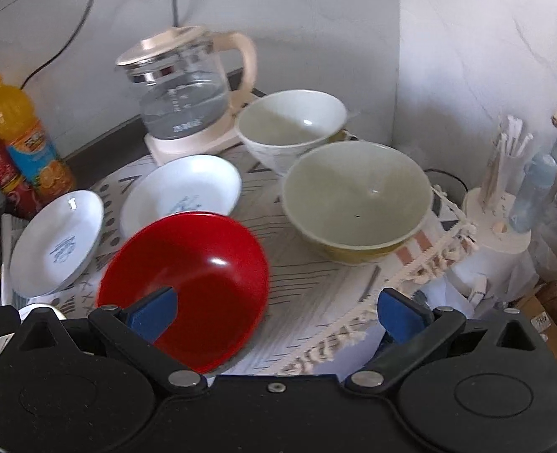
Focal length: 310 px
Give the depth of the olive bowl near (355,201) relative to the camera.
I'd say 0.380 meters.

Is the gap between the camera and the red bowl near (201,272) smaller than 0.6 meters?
yes

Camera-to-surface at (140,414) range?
Roughly 0.044 meters from the viewpoint.

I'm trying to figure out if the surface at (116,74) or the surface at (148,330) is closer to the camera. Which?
Pretty sure it's the surface at (148,330).

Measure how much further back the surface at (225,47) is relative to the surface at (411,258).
Around 0.091 meters deeper.

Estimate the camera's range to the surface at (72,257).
About 0.393 meters.

